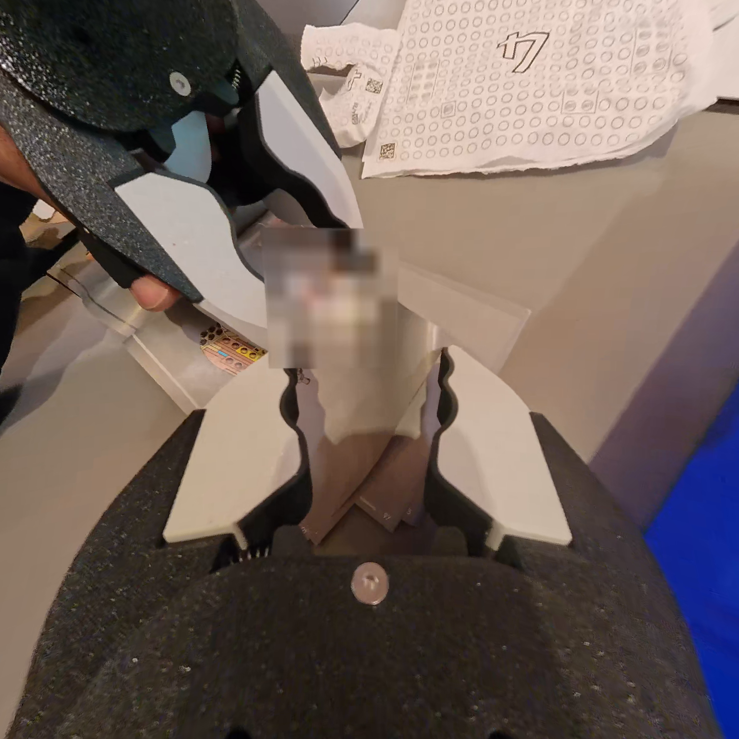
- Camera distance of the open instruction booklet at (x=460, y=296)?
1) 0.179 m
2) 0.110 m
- 1) 0.179 m
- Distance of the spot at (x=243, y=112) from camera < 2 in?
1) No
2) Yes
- 1) No
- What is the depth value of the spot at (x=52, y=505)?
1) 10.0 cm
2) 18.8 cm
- 2) 18.8 cm
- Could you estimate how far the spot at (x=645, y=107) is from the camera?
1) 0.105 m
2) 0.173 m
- 2) 0.173 m
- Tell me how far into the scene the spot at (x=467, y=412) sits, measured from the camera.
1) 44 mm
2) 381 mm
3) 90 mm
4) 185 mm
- 3) 90 mm
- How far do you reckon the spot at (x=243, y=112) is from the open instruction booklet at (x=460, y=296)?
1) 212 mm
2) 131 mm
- 2) 131 mm
